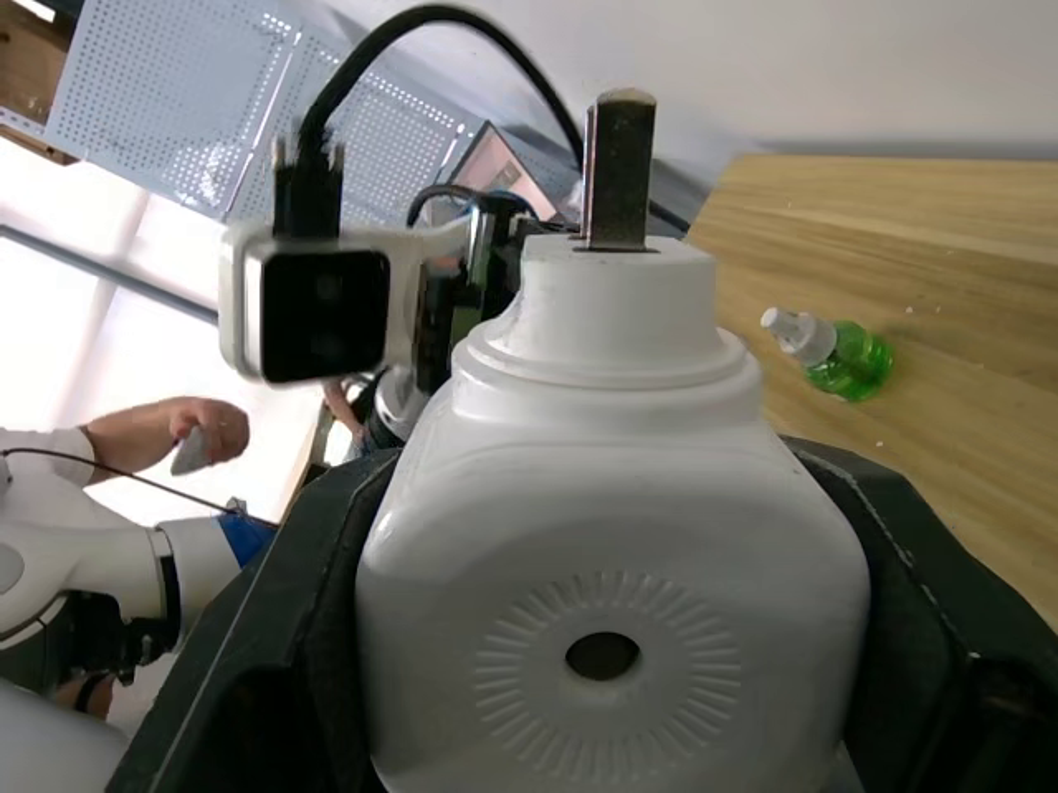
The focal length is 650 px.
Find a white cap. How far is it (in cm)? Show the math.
Pixel: (805, 337)
Edges: (769, 309), (829, 353)
Size in the image = sqrt((829 - 769)^2 + (353 - 309)^2) = 74 px
Physical size: about 4.2 cm
Distance from the camera = focal length * physical size / size in the image = 650 * 4.2 / 74 = 36.9 cm
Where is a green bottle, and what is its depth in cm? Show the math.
Pixel: (847, 362)
Edges: (763, 319), (884, 379)
Size in the image = sqrt((884 - 763)^2 + (379 - 319)^2) = 135 px
Physical size: about 8.0 cm
Distance from the camera = focal length * physical size / size in the image = 650 * 8.0 / 135 = 38.5 cm
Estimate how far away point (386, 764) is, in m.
0.074
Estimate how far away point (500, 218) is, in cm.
21.2
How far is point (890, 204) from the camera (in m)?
0.454
